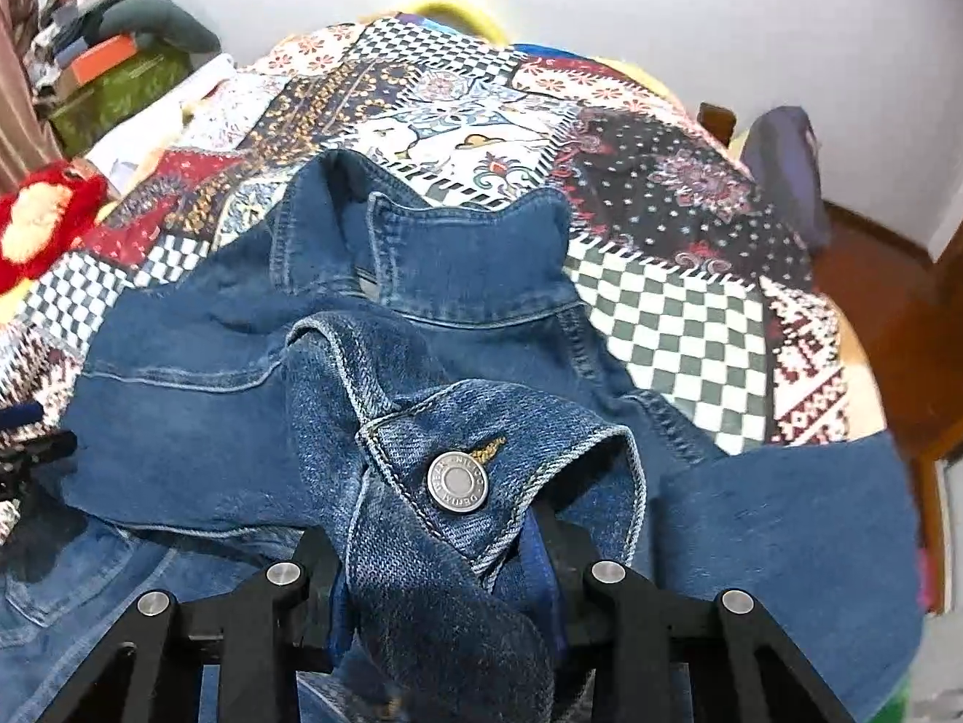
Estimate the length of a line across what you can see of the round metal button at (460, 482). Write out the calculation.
Real size ~ 1.4 cm
Opposite edges: (426, 482), (488, 482)
Size in the image = 488 - 426 = 62 px
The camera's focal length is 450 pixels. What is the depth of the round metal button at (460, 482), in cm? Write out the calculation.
Distance = focal length * real size / size in the image = 450 * 1.4 / 62 = 10.2 cm
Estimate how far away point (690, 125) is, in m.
0.421
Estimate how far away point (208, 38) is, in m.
1.161
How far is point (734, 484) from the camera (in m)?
0.152
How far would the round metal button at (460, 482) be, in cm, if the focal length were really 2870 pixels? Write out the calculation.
Distance = focal length * real size / size in the image = 2870 * 1.4 / 62 = 64.8 cm
